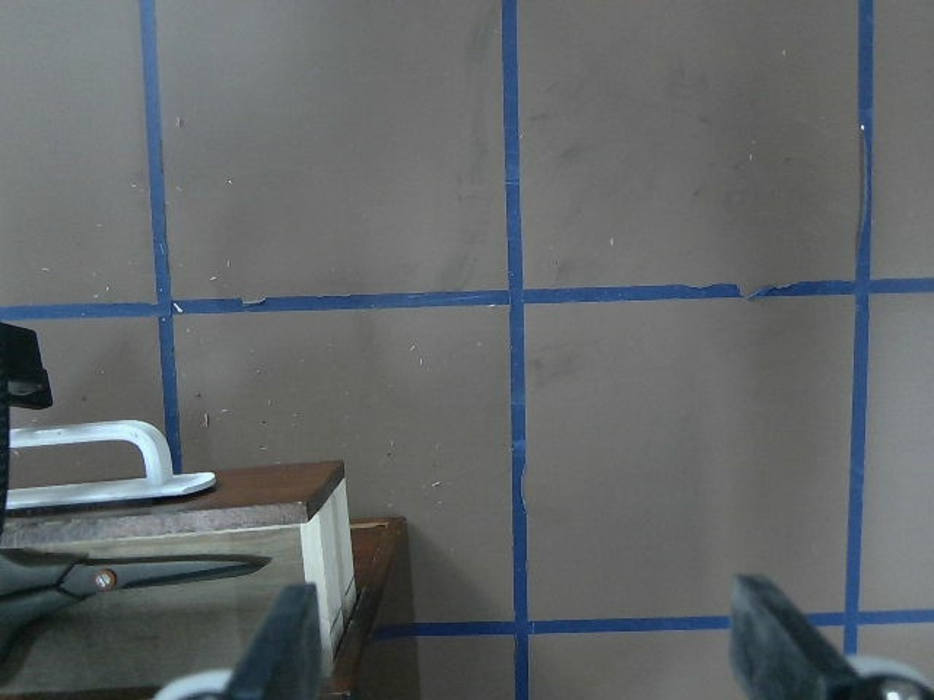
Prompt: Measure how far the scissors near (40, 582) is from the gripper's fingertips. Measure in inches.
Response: 9.7 inches

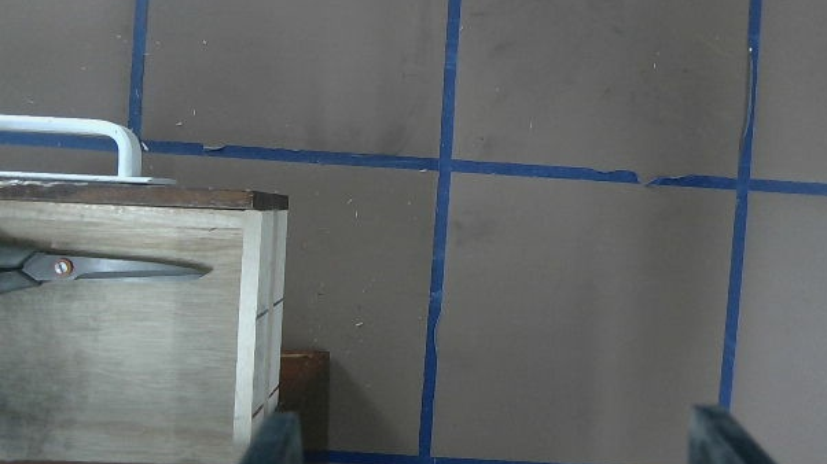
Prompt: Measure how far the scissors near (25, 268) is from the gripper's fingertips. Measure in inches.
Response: 12.8 inches

